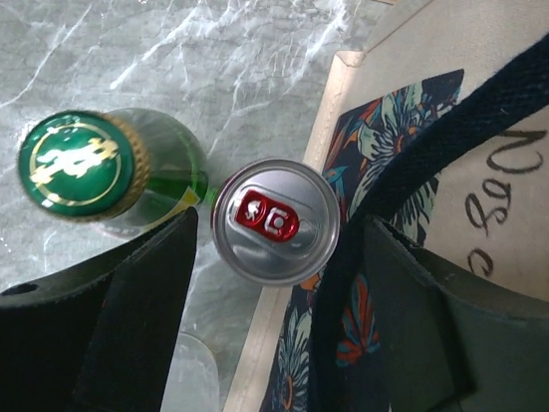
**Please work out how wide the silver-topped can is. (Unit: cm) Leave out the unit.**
5.0

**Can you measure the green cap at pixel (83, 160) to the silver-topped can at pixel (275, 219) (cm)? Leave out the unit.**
8.0

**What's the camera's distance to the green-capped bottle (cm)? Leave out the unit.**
9.2

